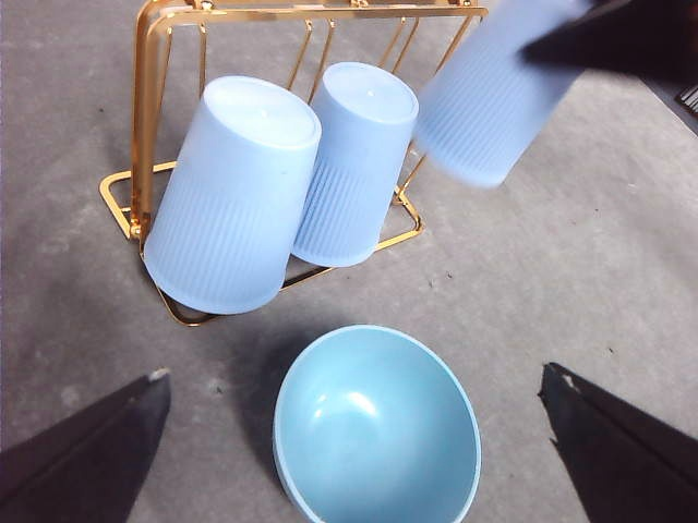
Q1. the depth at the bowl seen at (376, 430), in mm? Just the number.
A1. 311

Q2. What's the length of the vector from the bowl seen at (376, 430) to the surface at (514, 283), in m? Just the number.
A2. 0.209

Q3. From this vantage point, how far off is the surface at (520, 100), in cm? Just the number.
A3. 22.9

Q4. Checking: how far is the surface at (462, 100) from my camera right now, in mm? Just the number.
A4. 241

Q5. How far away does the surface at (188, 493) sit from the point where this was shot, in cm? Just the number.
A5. 26.8

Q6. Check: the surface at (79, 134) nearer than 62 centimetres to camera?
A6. yes

